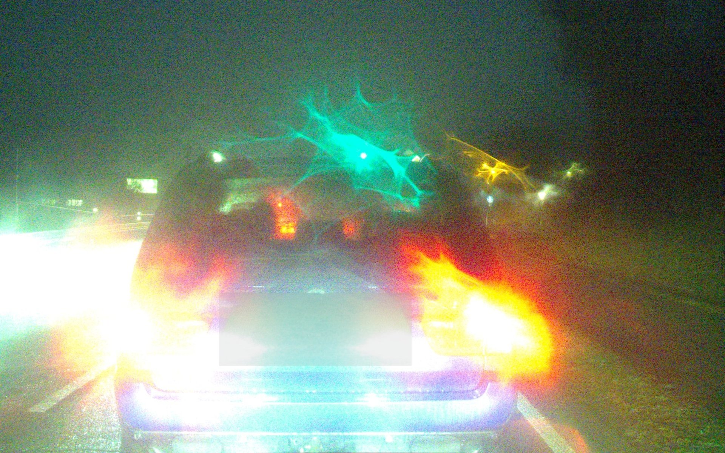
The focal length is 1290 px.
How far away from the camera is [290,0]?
17.5 feet

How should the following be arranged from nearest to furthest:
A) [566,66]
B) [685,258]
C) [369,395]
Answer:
[369,395] → [685,258] → [566,66]

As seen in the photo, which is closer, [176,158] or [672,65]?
[176,158]

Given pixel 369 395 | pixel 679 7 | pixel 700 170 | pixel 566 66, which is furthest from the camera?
pixel 566 66

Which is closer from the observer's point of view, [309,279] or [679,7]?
[309,279]

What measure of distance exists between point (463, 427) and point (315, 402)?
2.00 feet

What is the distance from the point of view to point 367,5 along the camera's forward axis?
5.36 metres

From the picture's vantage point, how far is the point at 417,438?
5.24 m

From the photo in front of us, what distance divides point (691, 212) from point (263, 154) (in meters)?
28.1

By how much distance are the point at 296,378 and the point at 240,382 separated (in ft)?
0.76

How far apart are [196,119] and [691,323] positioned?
38.9ft

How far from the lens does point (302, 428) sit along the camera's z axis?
205 inches

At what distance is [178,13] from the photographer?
5.34 meters

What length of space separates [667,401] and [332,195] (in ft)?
14.8

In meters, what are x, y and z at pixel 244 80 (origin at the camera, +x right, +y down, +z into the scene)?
(-0.48, -0.59, 5.41)

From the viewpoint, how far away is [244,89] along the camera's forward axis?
5141 millimetres

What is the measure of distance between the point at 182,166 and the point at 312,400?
45.3 inches

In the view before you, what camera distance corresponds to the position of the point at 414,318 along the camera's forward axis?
5.30 meters

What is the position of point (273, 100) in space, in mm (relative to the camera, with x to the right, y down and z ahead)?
(-352, -489, 5259)

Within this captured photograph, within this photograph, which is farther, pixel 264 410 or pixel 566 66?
pixel 566 66

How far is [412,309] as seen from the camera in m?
5.31

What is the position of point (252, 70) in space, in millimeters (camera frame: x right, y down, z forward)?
(-439, -611, 5247)

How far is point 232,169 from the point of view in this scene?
552 centimetres
